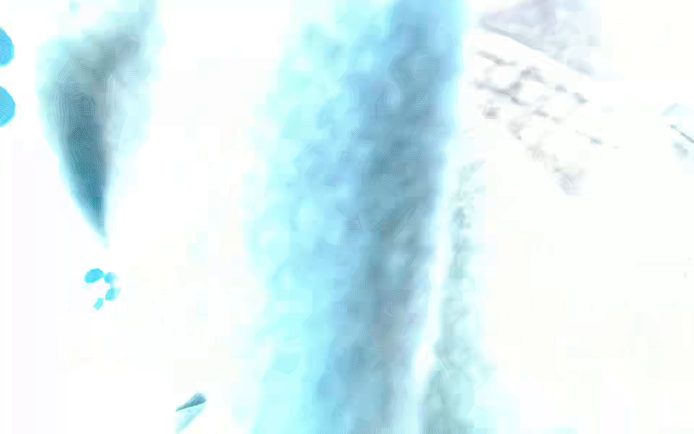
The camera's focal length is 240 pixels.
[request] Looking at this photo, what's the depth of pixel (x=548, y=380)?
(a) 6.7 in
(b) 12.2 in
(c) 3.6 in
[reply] a
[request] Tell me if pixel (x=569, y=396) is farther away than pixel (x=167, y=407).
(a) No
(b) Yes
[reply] b
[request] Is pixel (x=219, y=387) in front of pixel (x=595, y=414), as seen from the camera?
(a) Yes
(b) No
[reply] a
